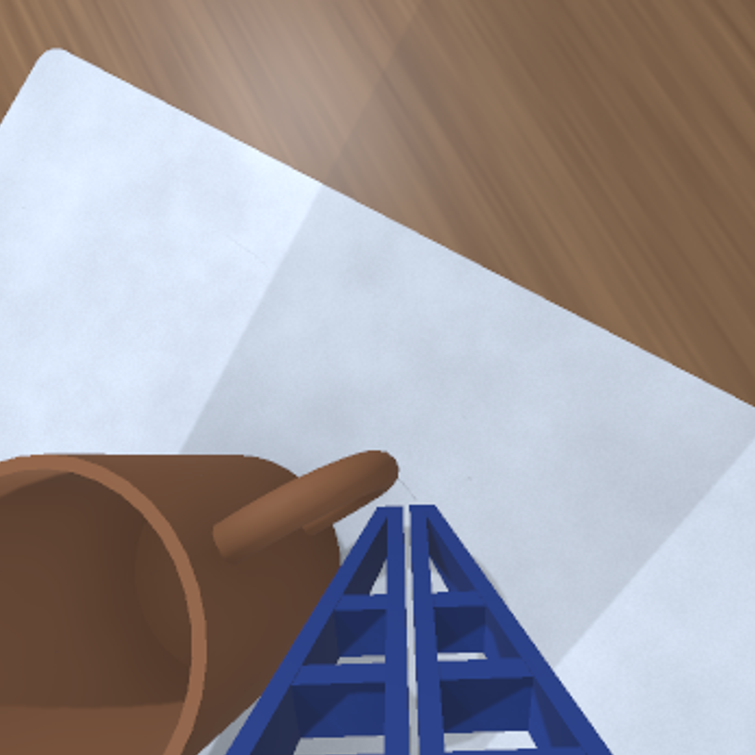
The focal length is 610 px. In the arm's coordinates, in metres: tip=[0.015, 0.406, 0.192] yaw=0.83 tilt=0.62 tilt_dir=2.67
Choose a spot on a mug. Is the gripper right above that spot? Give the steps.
Mug: at (94, 614)
Where the gripper would land if lowered vertically: (467, 487)
Offset right in the picture ≈ -0.113 m
Offset up in the picture ≈ -0.035 m
Picture right, in the arm's axes = (cos(yaw), sin(yaw)) = (cos(0.83), sin(0.83)) = (0.675, 0.738)
Picture up, in the arm's axes = (-sin(yaw), cos(yaw)) = (-0.738, 0.675)
Move = offset right · picture right + offset up · picture up = -0.113 · (0.675, 0.738) + (-0.035) · (-0.738, 0.675) = (-0.050, -0.107) m
New position = tip + move = (0.015, 0.406) + (-0.050, -0.107) = (-0.035, 0.299) m
Length of the move = √((-0.050)² + (-0.107)²) = 0.118 m
Lined up (within 0.02 m)? 0.118 ≥ 0.02, so no
